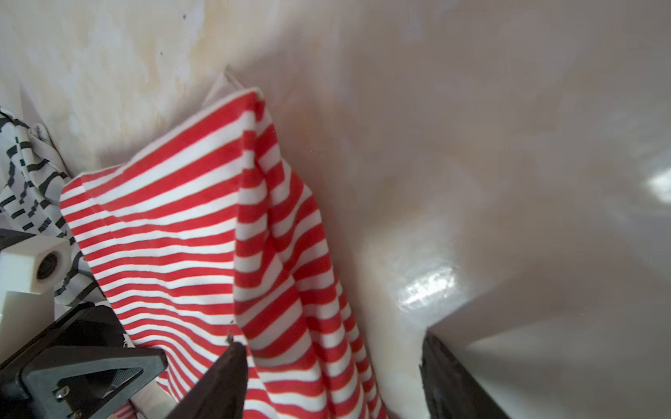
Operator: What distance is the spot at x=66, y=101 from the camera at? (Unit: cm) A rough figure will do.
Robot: 19
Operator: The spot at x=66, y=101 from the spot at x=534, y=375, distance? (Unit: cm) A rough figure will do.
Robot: 30
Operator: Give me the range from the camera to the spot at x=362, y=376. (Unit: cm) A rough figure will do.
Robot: 11
